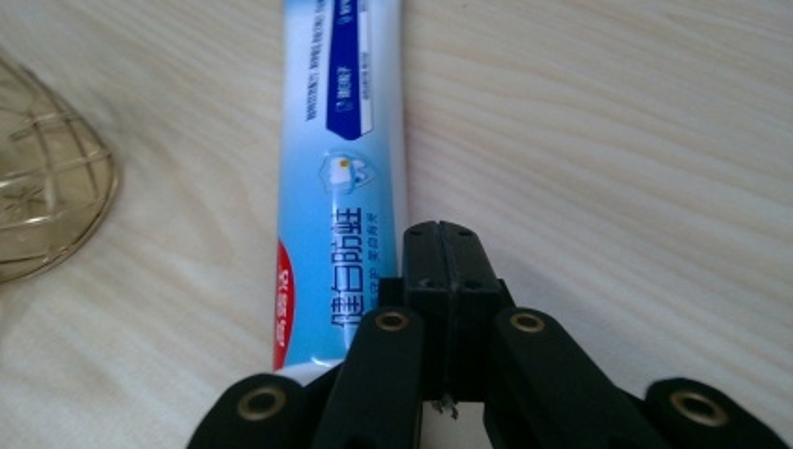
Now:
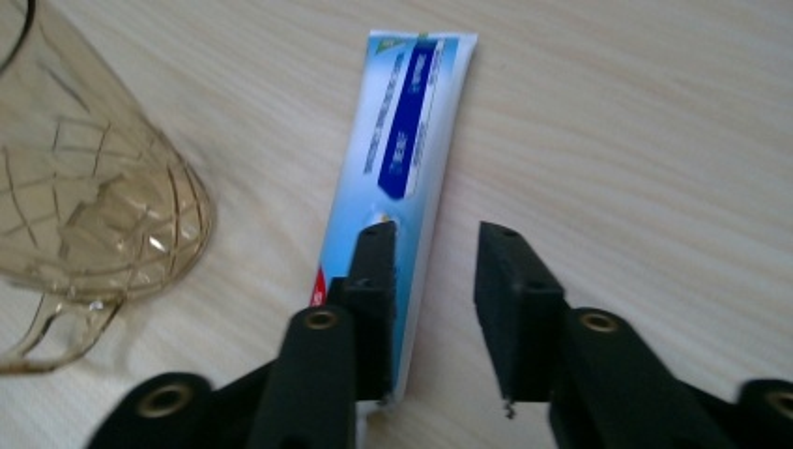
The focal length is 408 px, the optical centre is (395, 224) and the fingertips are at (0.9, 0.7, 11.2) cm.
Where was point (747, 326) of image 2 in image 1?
[747, 298]
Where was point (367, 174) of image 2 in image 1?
[311, 120]
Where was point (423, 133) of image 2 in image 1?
[367, 63]
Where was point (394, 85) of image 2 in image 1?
[321, 22]
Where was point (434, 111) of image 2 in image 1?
[375, 37]
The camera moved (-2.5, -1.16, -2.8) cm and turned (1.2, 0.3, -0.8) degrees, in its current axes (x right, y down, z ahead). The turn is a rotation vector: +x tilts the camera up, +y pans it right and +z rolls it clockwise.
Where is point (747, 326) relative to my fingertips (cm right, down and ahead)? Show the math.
In image 1: (747, 298)
Lens distortion: small
Without the rotation = (747, 298) rotated by (-1.2, -0.3, 0.8) degrees = (744, 311)
Parallax in y = 311 − 326 = -15 px
Pixels from centre = 311 − 224 = 87 px
Depth = (focal length × move down − pixels from centre × move ahead) / parallax = (408 × (-1.16) − 87 × (-2.8)) / (-15) = (-473.28 − (-243.6)) / (-15) = -229.68 / (-15) = 15.3 cm
Right of the camera = (x − centre x) × depth / focal length = (747 − 395) × 15.3 / 408 = 13.2 cm
Down from the camera = (y − centre y) × depth / focal length = (326 − 224) × 15.3 / 408 = 3.8 cm
From the fingertips = (right, down, depth) − fingertips = (13.2, 3.8, 15.3) − (0.9, 0.7, 11.2) = (12.3, 3.1, 4.1) cm
Would closing now pinch that exact spot? no
